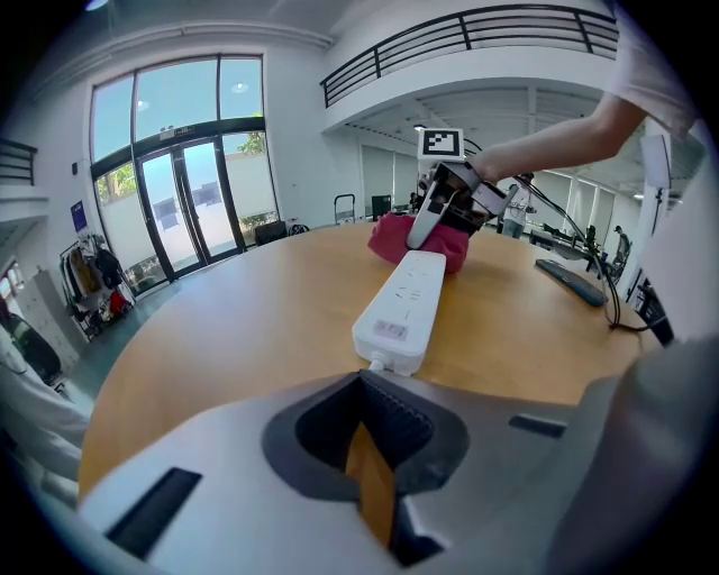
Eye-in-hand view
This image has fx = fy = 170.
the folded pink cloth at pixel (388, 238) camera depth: 257 millimeters
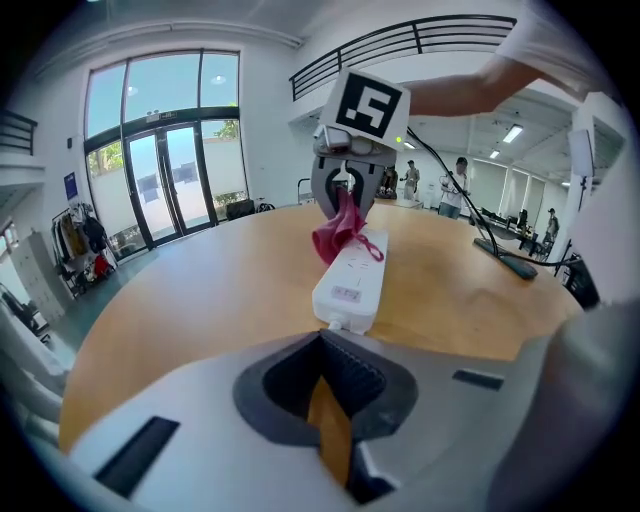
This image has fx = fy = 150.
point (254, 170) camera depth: 3096 millimeters
